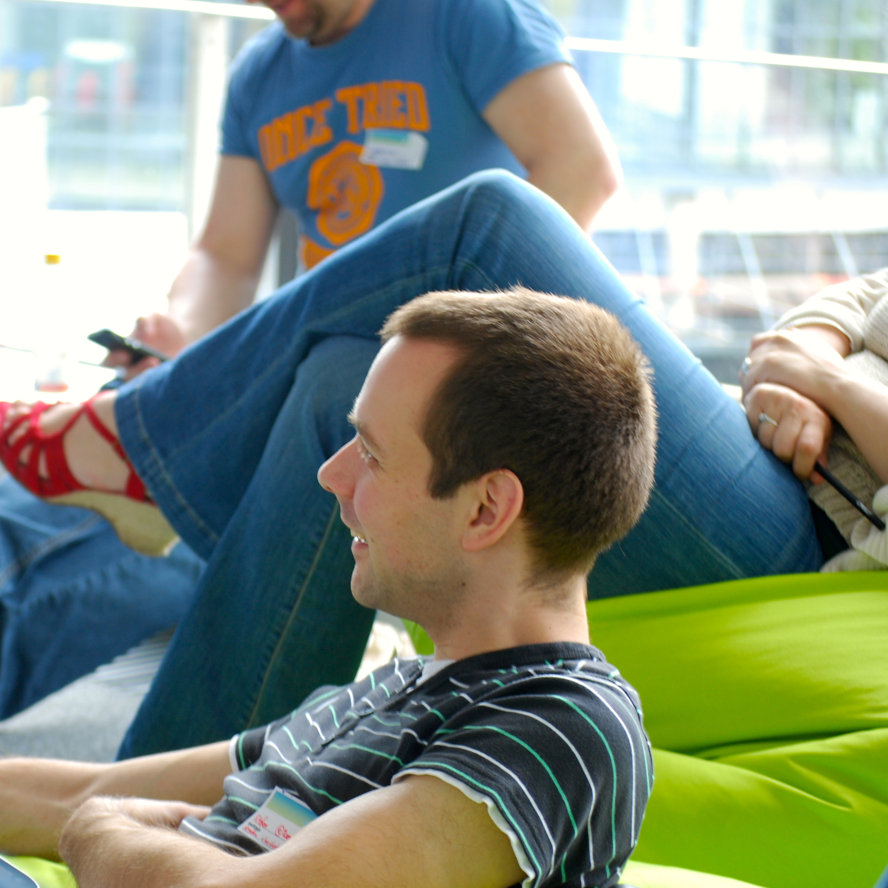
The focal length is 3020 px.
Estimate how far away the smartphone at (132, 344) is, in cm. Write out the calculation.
Edges: (100, 329), (163, 361)
Actual span across the line of sight ~ 8.6 cm
Span in pixels = sqrt((163 - 100)**2 + (361 - 329)**2) = 71 px
Depth = focal length * actual span / span in pixels = 3020 * 8.6 / 71 = 365.8 cm
